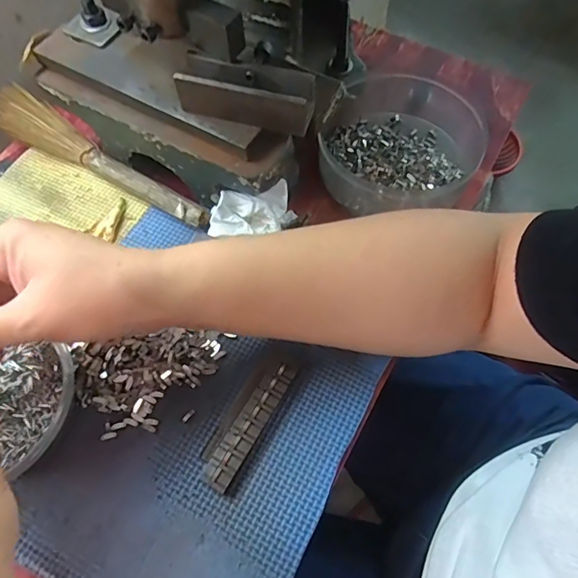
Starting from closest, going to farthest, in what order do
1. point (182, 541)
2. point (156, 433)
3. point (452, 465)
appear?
1. point (182, 541)
2. point (156, 433)
3. point (452, 465)

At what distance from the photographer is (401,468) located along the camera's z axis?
1.506 feet

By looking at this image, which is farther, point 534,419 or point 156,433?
point 534,419

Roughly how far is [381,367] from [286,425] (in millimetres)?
78

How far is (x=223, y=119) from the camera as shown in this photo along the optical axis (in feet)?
1.104

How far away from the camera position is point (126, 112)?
36.2 cm

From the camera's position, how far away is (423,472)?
452 millimetres

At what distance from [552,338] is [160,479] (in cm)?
25.6

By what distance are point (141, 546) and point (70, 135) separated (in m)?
0.338

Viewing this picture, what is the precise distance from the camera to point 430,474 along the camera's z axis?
1.473ft

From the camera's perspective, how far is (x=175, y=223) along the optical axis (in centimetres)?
39.2

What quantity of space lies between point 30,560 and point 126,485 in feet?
0.219

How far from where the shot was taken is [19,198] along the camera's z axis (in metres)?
0.409

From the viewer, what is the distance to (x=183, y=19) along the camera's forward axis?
0.322 meters

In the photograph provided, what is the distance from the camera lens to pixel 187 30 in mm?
326

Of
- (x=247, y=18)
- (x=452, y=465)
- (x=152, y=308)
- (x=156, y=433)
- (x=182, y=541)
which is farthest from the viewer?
(x=452, y=465)

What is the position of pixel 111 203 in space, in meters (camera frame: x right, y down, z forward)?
(-0.149, -0.071, 0.406)

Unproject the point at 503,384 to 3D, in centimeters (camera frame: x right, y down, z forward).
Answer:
(20.4, 9.1, 43.3)

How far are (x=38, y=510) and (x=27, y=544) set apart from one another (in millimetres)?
20

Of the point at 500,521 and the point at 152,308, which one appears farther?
the point at 500,521

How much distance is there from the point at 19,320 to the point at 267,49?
0.781 feet

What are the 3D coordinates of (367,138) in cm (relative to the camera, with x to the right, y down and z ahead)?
(7.3, -13.8, 43.5)

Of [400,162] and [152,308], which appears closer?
[152,308]
